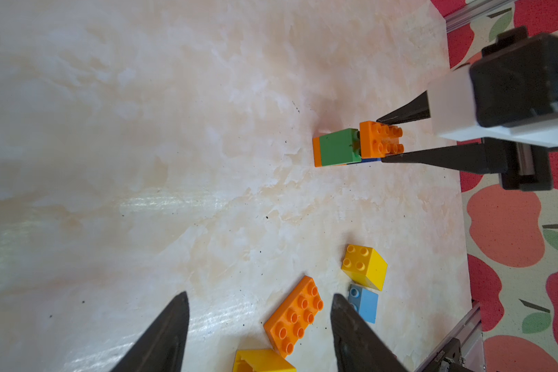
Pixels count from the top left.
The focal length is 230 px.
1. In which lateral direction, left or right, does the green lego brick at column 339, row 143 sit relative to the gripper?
Right.
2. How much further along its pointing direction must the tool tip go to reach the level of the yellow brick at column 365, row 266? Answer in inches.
4.9 inches.
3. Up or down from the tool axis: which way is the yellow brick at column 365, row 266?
Down.
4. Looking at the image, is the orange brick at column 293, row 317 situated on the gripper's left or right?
Right.
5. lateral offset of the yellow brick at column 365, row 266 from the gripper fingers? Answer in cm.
11.7 centimeters right.
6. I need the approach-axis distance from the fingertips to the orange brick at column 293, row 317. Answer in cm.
7.1 centimeters.
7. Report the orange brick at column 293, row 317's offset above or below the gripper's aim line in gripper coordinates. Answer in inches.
4.7 inches down.
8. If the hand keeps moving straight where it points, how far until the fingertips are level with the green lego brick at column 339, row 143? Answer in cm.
16.0 centimeters.
